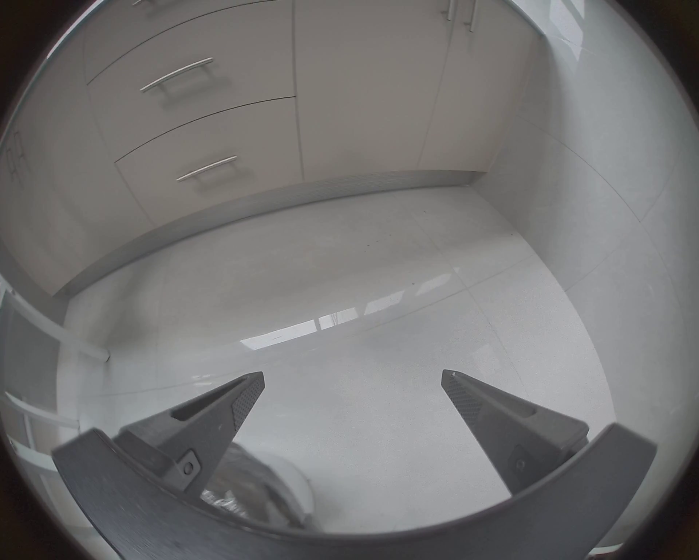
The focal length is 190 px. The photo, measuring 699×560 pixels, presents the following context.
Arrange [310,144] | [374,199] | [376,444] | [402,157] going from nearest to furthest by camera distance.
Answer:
[376,444] → [310,144] → [402,157] → [374,199]

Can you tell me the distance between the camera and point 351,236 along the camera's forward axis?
0.531 meters

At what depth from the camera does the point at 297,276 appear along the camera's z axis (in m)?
0.449

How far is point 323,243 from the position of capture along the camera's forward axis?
1.675ft

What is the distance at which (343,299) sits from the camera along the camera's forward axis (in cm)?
42.3

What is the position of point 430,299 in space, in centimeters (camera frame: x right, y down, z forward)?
(19.6, 4.3, 43.5)

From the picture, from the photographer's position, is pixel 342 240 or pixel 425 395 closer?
pixel 425 395

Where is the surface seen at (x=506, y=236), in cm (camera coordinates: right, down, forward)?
(62.3, -17.5, 60.1)

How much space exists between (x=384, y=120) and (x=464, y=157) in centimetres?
38.0

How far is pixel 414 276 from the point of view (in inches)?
18.45

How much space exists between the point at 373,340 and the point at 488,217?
71.5cm

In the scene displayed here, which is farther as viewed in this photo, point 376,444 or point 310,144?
point 310,144

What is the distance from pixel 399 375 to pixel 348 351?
4.29 inches

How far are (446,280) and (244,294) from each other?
511 millimetres

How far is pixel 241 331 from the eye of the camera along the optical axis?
366 millimetres

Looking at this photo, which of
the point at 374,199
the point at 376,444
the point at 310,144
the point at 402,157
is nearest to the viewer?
the point at 376,444

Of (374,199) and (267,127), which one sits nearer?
(267,127)

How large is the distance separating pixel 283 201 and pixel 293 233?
0.440ft

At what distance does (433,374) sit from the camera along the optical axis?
1.109 feet

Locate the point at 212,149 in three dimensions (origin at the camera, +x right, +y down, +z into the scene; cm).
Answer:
(-30.6, -29.4, 30.9)

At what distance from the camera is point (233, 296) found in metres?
0.409

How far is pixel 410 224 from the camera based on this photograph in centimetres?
57.8

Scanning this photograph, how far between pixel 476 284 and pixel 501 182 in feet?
1.814
